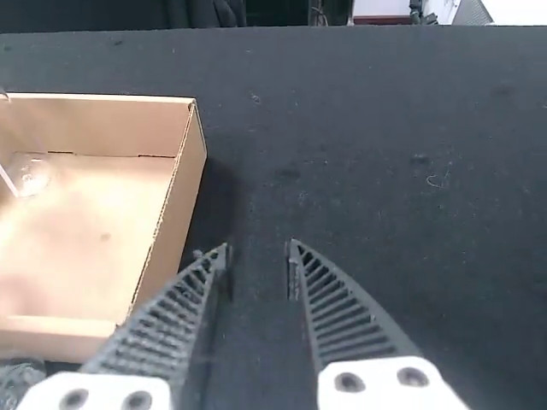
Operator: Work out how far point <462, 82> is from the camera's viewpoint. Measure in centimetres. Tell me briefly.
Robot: Depth: 32.0 cm.
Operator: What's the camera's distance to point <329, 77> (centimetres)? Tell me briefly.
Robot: Its depth is about 33.1 cm.
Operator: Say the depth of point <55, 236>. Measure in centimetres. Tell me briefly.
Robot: Maybe 24.2 cm.
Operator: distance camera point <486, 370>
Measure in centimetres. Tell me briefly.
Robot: 18.8 cm, roughly.
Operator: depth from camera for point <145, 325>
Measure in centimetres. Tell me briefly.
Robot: Close to 9.4 cm.
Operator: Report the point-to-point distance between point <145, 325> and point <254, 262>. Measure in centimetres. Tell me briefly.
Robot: Around 13.2 cm.
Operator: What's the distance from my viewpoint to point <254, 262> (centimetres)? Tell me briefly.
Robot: Roughly 22.5 cm from the viewpoint.
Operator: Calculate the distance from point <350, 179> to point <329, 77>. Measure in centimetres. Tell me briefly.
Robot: They're about 11.5 cm apart.
